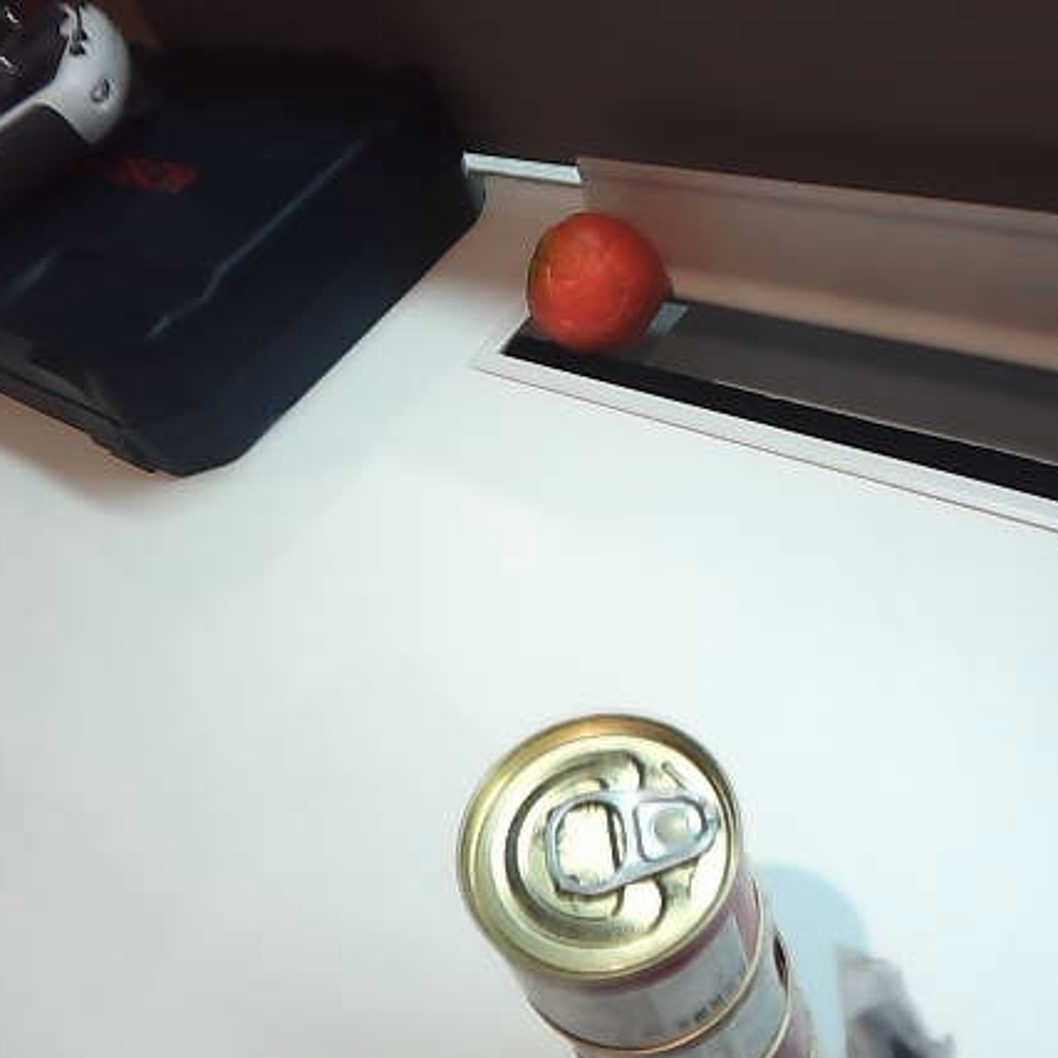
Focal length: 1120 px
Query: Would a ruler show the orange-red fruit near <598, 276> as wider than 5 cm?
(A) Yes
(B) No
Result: (A)
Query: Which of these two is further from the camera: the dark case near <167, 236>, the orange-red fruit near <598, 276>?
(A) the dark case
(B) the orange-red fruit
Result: (A)
